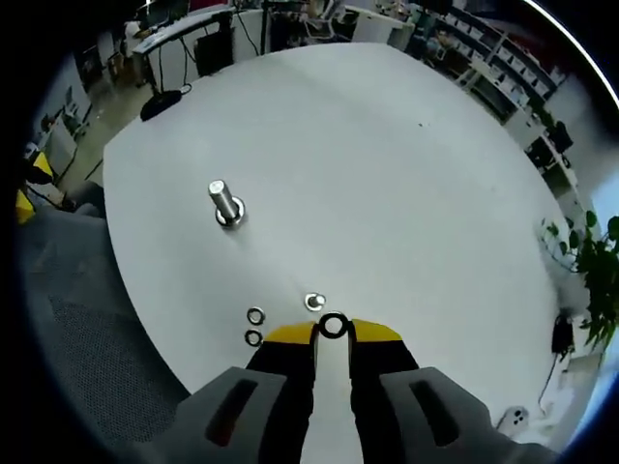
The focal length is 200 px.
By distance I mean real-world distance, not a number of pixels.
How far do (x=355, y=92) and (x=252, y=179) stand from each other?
0.316 meters

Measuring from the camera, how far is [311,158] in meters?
0.278

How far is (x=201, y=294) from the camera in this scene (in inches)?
7.43

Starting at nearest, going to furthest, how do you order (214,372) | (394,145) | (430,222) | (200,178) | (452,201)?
(214,372), (200,178), (430,222), (452,201), (394,145)

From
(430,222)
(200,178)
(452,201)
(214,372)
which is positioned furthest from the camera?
(452,201)

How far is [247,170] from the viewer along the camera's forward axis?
25.5 cm

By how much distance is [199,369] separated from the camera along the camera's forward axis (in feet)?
0.510

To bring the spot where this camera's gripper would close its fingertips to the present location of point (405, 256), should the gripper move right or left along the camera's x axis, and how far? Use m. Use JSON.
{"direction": "right", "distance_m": 0.092}

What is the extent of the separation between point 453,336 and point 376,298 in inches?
5.28

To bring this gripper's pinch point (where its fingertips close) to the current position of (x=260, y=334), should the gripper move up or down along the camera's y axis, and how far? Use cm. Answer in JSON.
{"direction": "down", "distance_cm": 5.1}

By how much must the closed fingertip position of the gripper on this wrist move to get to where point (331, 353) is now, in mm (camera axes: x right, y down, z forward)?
(-4, 72, 61)

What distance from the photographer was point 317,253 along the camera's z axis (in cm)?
22.7

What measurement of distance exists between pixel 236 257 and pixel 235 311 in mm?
60

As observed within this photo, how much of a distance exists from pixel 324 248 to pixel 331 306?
0.065 m

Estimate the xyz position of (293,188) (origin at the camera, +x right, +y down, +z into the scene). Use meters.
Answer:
(-0.038, -0.054, 0.254)

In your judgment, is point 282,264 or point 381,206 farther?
point 381,206

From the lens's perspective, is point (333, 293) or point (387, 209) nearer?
point (333, 293)

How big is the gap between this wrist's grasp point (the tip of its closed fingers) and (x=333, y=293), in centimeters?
8.6

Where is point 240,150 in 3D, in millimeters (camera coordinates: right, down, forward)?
(-123, -120, 267)

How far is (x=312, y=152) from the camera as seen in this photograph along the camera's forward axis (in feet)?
0.927

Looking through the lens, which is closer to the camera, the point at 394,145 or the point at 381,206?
the point at 381,206

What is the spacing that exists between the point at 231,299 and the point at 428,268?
0.242 m

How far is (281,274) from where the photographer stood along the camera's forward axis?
213 millimetres

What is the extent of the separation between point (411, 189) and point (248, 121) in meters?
0.289

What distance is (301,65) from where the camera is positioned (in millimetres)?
407

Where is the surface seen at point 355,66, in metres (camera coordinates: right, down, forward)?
(0.092, -0.484, 0.449)

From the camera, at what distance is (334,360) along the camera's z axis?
18.6 centimetres
